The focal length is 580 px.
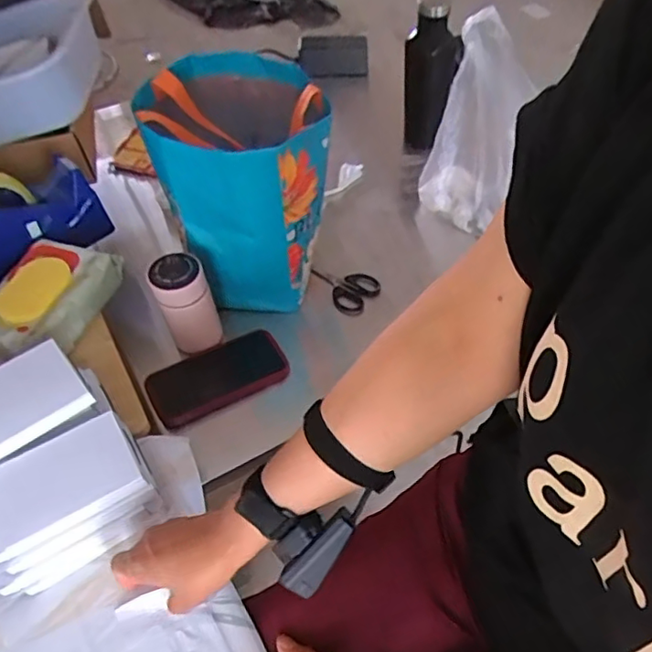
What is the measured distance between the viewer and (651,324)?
22.1 cm

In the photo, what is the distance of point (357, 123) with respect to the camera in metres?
1.20

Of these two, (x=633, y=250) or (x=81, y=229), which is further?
(x=81, y=229)

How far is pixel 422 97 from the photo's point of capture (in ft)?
3.21

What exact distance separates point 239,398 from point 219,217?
220mm

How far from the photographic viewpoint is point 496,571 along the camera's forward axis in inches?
16.42

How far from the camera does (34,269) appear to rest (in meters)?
0.74

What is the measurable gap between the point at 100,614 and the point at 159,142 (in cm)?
49.0

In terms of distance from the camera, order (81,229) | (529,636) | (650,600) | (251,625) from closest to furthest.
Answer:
(650,600) → (529,636) → (251,625) → (81,229)

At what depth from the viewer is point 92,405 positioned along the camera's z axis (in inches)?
23.38

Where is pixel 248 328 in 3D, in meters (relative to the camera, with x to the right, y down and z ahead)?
(-0.108, 0.007, 0.834)

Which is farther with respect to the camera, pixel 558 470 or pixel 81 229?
pixel 81 229

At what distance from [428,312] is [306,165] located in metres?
0.37

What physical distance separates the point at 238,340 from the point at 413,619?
0.44 metres

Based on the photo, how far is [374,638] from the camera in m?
0.49

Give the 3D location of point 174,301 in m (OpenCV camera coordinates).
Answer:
(-0.176, -0.026, 0.703)

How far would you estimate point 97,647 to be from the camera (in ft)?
1.67

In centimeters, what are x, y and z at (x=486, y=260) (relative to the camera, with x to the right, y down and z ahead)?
(9.7, -3.9, 34.6)

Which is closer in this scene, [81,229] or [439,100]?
[81,229]

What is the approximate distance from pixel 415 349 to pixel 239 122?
1.862 ft

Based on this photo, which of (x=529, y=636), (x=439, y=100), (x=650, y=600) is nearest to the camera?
(x=650, y=600)

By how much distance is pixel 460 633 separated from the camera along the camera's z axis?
1.572ft

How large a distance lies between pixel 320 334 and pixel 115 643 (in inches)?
18.45
